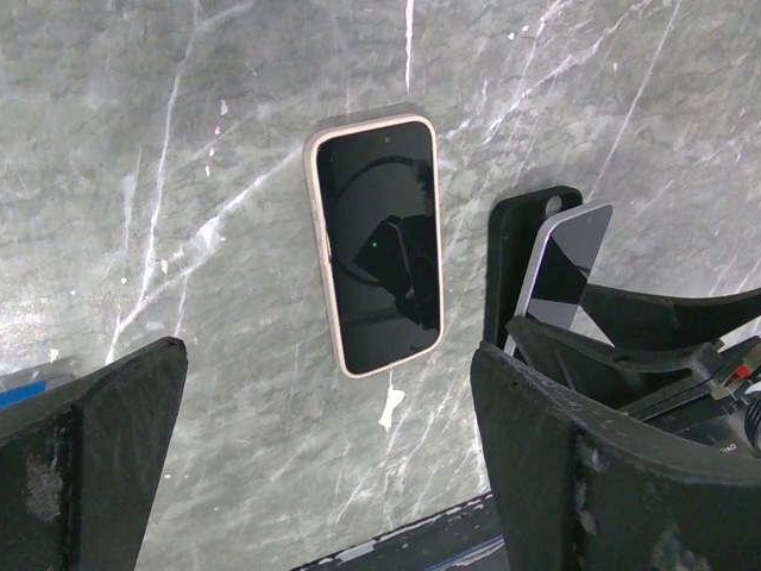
**How far does the small white scrap near (390, 408) sit to either side of the jaws?
A) right: 0.036 meters
B) left: 0.036 meters**
A) right: 0.036 meters

**How far does the hand have to reach forward to get level with the small white scrap near (390, 408)?
A) 0.166 meters
B) 0.041 meters
C) 0.083 meters
D) 0.020 meters**
C) 0.083 meters

